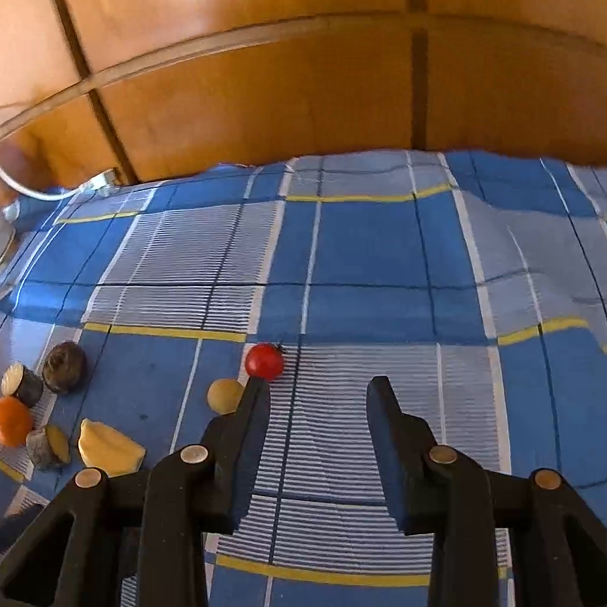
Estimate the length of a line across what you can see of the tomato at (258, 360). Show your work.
Actual span ≈ 2.8 cm
Opposite edges: (243, 358), (285, 365)
Apparent span = √((285 - 243)² + (365 - 358)²) = 43 px
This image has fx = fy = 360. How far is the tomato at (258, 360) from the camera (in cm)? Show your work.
Depth = focal length · actual span / apparent span = 360 · 2.8 / 43 = 23.4 cm
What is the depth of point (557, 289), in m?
0.220
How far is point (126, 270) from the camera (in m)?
0.319
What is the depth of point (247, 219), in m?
0.339
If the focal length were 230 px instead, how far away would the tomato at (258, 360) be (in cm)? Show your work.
Depth = focal length · actual span / apparent span = 230 · 2.8 / 43 = 15.0 cm
